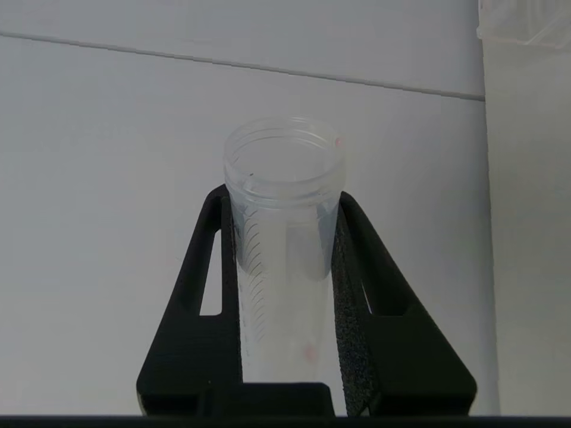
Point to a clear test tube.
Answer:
(284, 238)

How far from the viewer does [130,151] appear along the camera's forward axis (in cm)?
34.8

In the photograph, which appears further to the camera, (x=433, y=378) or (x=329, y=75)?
(x=329, y=75)

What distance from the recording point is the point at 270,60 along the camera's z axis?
379mm

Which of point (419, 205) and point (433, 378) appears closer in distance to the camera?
point (433, 378)

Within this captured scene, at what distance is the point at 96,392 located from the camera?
311mm

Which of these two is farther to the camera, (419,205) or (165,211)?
(419,205)

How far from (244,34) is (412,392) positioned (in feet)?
1.257

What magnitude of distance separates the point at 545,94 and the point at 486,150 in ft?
0.251

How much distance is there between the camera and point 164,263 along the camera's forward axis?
13.11 inches

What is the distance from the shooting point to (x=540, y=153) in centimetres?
33.5

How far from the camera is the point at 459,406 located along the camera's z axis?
0.217 feet

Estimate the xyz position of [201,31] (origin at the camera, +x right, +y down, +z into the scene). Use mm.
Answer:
(-84, -182, 374)

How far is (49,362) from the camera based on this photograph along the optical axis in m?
0.311

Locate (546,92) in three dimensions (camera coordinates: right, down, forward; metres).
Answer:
(0.210, -0.099, 0.331)

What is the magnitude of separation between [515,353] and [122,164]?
1.248 feet

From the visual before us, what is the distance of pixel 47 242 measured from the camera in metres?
0.327

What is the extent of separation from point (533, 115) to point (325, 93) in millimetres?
178
